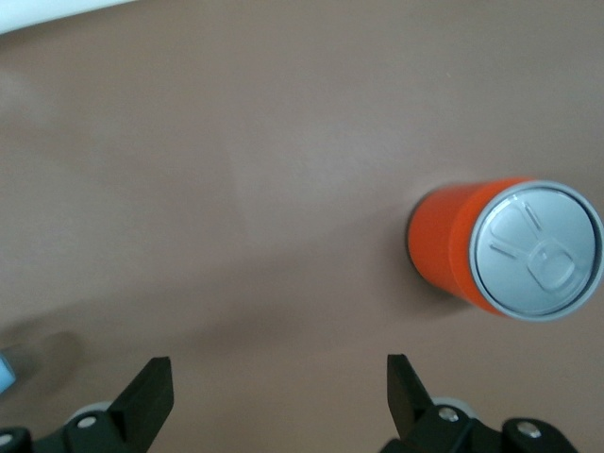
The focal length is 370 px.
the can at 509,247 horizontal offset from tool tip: right by 254 mm
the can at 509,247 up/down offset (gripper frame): up by 6 mm
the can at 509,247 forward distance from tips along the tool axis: 262 mm
